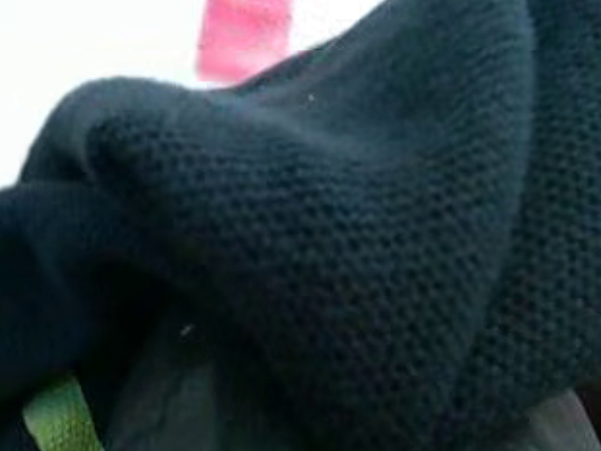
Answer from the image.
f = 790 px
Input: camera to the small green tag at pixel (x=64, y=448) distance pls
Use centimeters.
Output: 8
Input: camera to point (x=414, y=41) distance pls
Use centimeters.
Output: 7
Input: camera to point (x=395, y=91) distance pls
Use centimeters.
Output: 7
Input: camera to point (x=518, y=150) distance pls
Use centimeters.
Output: 6
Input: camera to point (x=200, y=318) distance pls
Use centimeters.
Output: 6
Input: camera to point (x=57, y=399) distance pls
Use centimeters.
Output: 8
